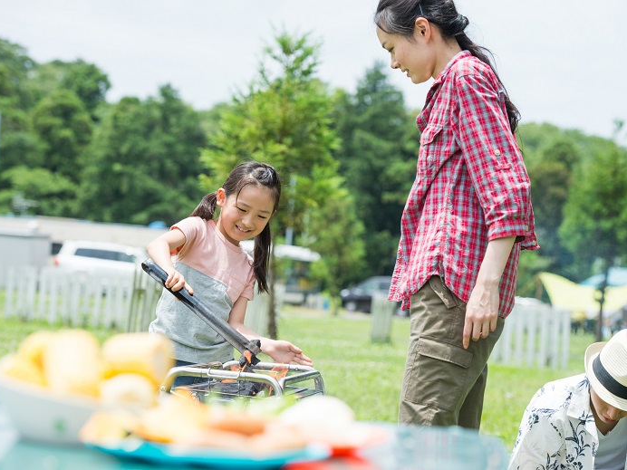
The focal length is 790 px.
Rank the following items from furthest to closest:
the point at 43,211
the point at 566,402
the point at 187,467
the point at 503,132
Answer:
the point at 43,211
the point at 566,402
the point at 503,132
the point at 187,467

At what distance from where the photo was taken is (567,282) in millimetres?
23900

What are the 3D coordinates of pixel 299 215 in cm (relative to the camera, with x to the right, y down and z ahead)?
(-19, -28, 1098)

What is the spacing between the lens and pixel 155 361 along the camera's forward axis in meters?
1.16

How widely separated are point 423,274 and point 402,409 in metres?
0.39

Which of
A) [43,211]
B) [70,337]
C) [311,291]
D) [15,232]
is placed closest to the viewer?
[70,337]

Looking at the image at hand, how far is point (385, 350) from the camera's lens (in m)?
12.9

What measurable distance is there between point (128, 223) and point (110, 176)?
2887 millimetres

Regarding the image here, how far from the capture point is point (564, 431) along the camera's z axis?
9.32 feet

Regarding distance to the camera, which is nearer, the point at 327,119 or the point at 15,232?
the point at 327,119

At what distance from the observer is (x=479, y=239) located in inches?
88.5

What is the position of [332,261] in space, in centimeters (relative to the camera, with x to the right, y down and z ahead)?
(78, 105, 3148)

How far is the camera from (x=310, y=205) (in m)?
10.8

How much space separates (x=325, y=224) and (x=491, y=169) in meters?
29.9

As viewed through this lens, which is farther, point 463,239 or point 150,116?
point 150,116

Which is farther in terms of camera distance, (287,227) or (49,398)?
(287,227)

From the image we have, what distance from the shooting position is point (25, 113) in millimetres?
53514

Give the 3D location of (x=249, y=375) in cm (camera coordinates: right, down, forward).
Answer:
(-17, 38, 214)

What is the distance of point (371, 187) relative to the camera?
150 feet

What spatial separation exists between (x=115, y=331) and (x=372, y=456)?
1219 centimetres

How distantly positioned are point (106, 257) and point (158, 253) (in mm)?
21159

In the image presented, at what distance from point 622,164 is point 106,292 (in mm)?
10348

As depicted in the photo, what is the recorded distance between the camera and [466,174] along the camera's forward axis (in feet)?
7.46
